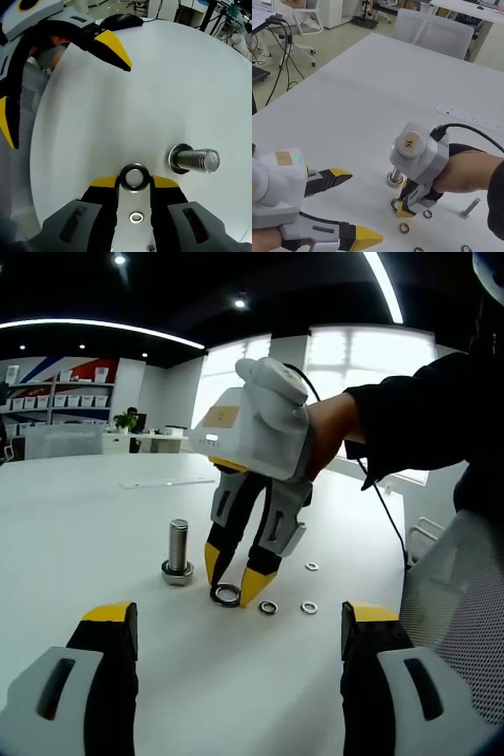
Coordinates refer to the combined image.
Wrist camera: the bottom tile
Range to the bolt located at (180, 552) in cm? Digits only.
21.0
What depth does the camera see point (373, 389) at in cm? Digits only.
19.6
Depth of the washer located at (225, 595) from the viewer in cm? Digits only.
22.0
Nearer to camera: point (65, 429), or point (400, 560)?
point (400, 560)
Length of the straight line joining point (351, 520) and the bolt located at (180, 552) in cm? Digits only.
51.7
Now determine: point (351, 520) or point (276, 588), which is farther from the camera?
point (351, 520)
From the camera, how far is point (198, 510) in cm? Digits only.
43.4
is the camera less than 5 centimeters away from point (362, 644)
Yes or no?
No
